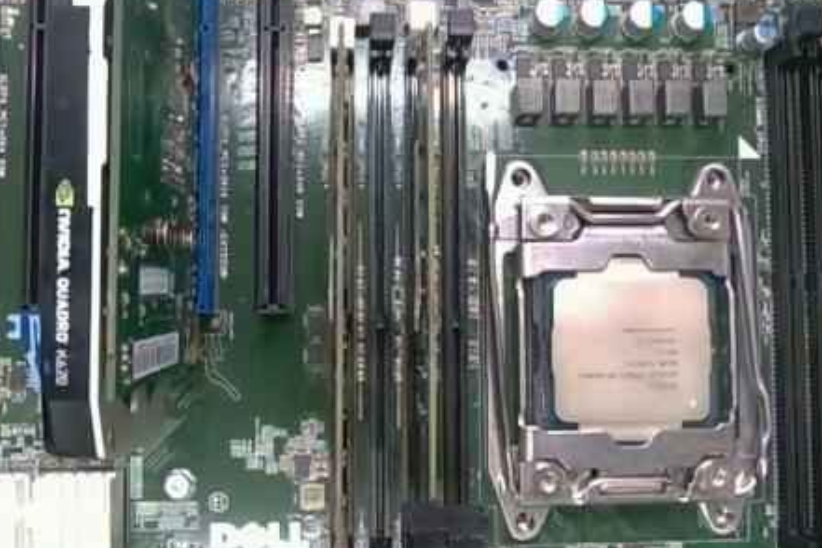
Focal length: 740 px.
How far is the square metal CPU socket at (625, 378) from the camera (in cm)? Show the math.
Actual size ≈ 8.2 cm
Endpoints: (622, 198), (628, 502)
Size in pixels = √((628 - 622)² + (502 - 198)²) = 304 px
Depth = focal length × actual size / size in pixels = 740 × 8.2 / 304 = 20.0 cm
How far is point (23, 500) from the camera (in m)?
0.19
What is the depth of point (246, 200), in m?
0.20
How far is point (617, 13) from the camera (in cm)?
21.0
